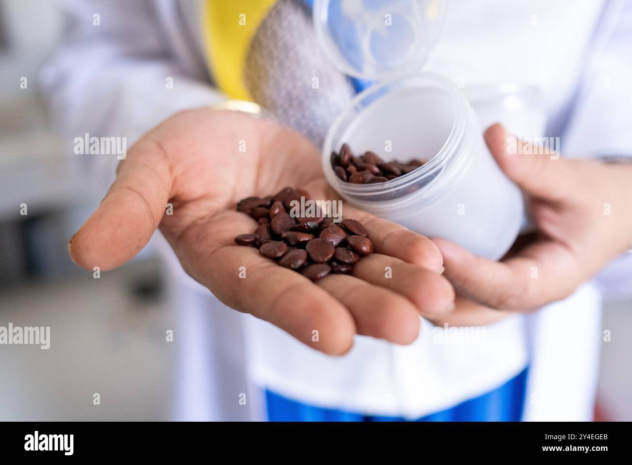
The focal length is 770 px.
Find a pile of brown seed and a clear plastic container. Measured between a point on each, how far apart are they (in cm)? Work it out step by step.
Pile of brown seed: pixel (303, 237), depth: about 30.4 cm
Clear plastic container: pixel (447, 171), depth: about 31.0 cm
Difference in the image plane: about 6.4 cm
Depth difference = 31.0 - 30.4 = 0.6 cm
Distance = sqrt(difference in the image plane^2 + depth difference^2) = sqrt(6.4^2 + 0.6^2) = 6.4 cm
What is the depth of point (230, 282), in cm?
27.3
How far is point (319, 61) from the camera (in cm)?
38.6
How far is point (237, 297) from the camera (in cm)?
26.9
